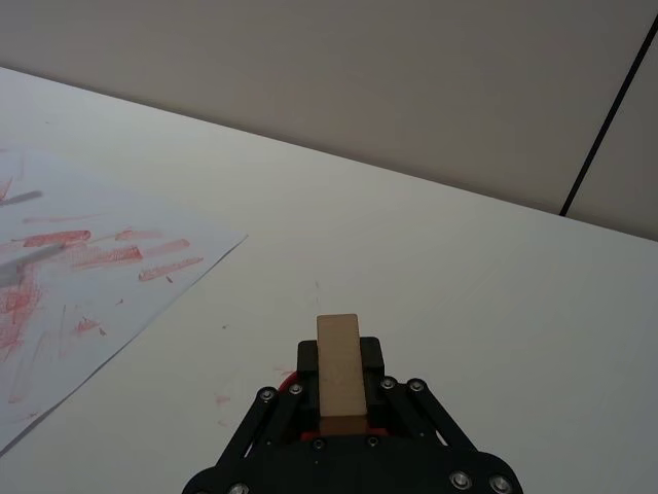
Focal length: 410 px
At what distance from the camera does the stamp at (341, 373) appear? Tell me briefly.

Depth: 152 millimetres.

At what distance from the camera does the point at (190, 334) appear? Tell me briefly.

Depth: 230 millimetres.

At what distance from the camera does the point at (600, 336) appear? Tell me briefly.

Depth: 250 millimetres.

